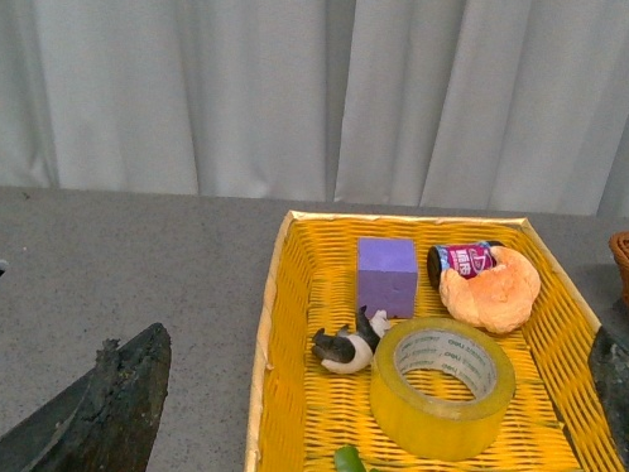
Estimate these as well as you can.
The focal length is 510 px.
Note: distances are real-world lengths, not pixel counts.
Please give distance of point (278, 107) from point (593, 125).
Roughly 417 millimeters in a straight line.

If I'm looking through this camera, how far away is point (9, 104)?
Its depth is about 684 millimeters.

Point to the tape.
(442, 384)

